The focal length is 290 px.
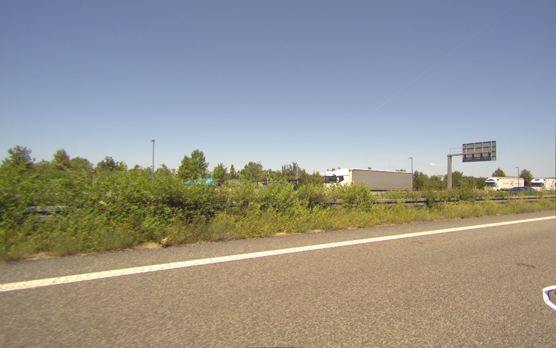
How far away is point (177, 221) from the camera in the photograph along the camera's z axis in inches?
271

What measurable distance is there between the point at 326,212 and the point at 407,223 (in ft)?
9.30

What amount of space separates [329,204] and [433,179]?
76.8 meters

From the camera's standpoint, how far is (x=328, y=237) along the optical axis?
6.97 m

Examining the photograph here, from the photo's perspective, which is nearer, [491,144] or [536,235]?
[536,235]

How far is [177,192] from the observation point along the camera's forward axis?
7.16 metres

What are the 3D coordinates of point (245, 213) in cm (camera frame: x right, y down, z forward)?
(-97, 102, 805)

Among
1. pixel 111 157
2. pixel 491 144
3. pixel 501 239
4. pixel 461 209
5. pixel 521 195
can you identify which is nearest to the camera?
pixel 501 239

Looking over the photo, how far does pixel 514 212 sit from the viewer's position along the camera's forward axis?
1372 centimetres

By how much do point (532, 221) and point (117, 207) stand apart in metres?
13.7

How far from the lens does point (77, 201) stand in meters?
6.35

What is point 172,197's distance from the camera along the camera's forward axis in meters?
7.21

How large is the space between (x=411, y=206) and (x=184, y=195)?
9.39 metres

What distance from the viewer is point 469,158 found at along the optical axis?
151ft

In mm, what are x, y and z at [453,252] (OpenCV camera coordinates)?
(3604, 1514, 5924)

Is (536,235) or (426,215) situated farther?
(426,215)

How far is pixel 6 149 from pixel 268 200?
146 feet

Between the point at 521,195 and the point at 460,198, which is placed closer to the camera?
the point at 460,198

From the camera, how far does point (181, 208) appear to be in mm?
7189

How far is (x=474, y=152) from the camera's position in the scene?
45.2 metres

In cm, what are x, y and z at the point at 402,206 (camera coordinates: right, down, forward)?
(501, 118, 1166)

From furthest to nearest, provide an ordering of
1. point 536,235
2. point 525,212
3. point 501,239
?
point 525,212 → point 536,235 → point 501,239

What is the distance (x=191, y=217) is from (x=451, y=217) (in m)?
9.95
